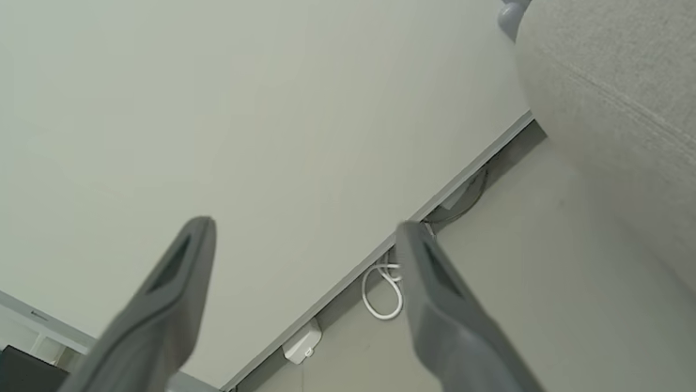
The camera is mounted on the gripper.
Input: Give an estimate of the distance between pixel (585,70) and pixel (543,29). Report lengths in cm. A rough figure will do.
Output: Approximately 9 centimetres
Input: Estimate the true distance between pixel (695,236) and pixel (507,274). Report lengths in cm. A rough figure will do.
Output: Approximately 49 centimetres
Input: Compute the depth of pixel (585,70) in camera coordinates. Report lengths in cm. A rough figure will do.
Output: Approximately 33 centimetres
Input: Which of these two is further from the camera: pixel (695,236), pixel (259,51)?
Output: Pixel (259,51)
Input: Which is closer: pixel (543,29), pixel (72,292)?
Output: Pixel (543,29)
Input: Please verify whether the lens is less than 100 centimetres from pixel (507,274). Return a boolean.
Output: True
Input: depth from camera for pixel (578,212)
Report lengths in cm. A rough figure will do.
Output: Approximately 70 centimetres
